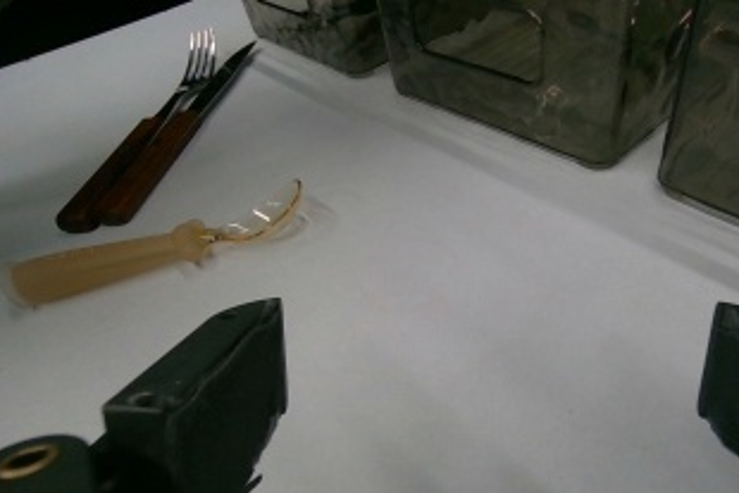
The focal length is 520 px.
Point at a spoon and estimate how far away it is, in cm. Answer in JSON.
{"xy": [46, 279], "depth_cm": 21.3}
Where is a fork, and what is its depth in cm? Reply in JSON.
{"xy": [77, 220], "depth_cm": 25.0}
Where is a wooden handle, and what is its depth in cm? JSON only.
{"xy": [120, 206], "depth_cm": 25.4}
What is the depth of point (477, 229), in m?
0.214
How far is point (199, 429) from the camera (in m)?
0.063
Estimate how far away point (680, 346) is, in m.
0.163
